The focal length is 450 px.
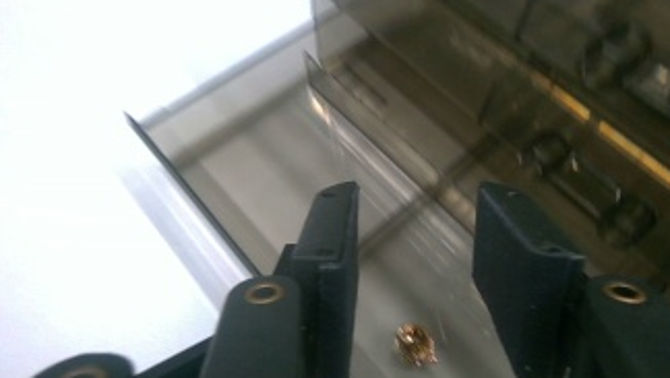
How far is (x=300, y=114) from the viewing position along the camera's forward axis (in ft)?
0.60

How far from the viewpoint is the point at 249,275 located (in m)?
0.15

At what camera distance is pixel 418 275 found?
0.489 feet

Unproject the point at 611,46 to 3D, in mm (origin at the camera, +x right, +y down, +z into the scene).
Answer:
(55, -29, 86)

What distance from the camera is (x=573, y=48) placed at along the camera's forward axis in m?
0.10

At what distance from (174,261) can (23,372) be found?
5.1 centimetres

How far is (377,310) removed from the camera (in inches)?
5.67

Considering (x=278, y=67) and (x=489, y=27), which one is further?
(x=278, y=67)

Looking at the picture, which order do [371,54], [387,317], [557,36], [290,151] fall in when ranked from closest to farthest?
[557,36]
[387,317]
[290,151]
[371,54]

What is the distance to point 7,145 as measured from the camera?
0.587 feet

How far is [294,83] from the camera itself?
19.2 centimetres

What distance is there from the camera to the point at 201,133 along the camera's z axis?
0.592ft

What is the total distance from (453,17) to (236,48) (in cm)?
11.5

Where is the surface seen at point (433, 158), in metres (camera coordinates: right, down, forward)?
(0.038, -0.012, 0.173)

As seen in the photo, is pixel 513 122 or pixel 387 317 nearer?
pixel 513 122

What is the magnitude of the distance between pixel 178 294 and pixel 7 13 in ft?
0.54

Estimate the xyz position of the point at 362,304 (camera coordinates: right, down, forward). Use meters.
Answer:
(0.009, 0.037, 0.145)

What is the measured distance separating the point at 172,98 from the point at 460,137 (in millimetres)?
119

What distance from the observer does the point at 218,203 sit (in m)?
0.16

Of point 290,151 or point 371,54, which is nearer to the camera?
point 290,151

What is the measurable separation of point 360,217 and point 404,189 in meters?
0.02

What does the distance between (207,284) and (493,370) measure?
0.311 feet

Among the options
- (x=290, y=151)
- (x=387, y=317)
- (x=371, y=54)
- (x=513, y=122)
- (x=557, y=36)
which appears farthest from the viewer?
(x=371, y=54)
